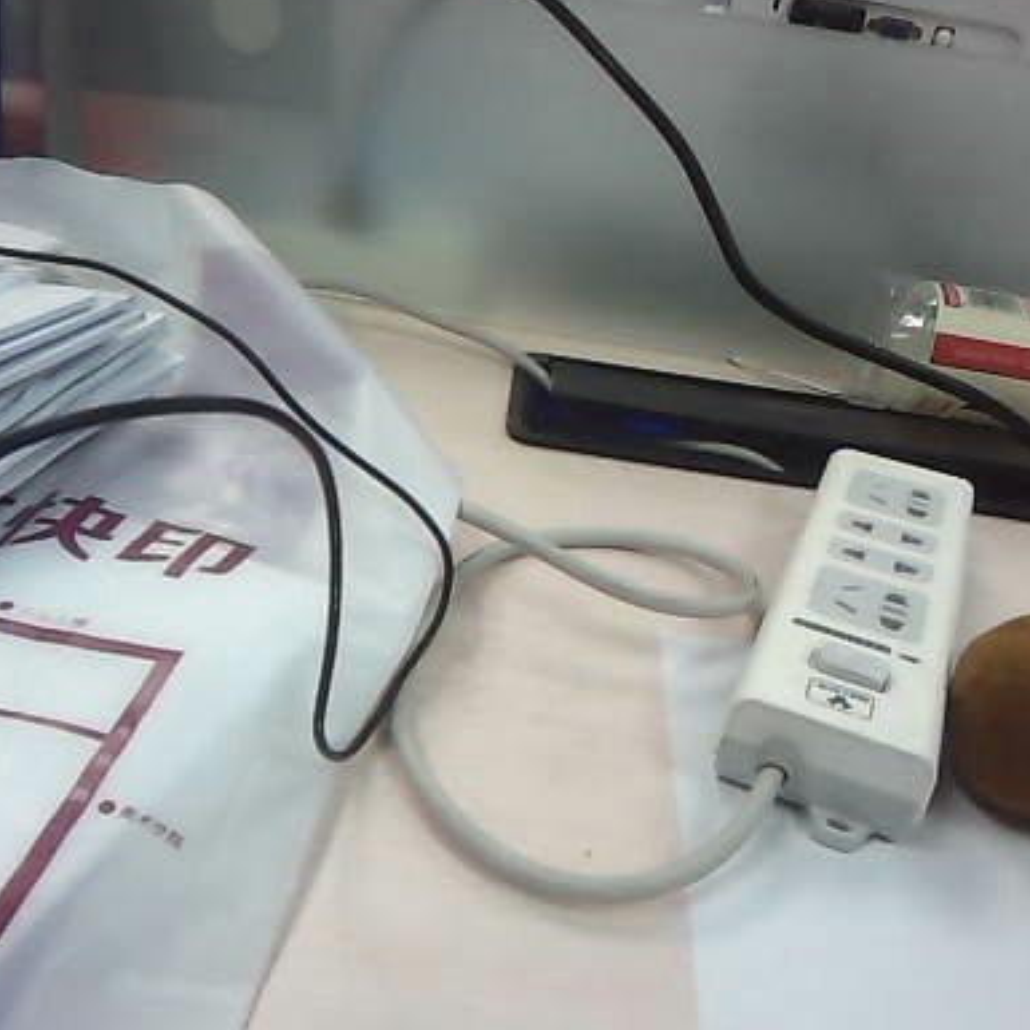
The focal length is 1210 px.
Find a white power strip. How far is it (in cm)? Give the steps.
Location: (844, 691)
Edges: (762, 626), (946, 676)
Size in the image = sqrt((946 - 762)**2 + (676 - 626)**2) = 191 px
Real size ~ 5.4 cm
Distance from the camera = focal length * real size / size in the image = 1210 * 5.4 / 191 = 34.2 cm
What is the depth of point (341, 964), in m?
0.283
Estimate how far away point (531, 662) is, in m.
0.397
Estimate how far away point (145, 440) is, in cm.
41.7
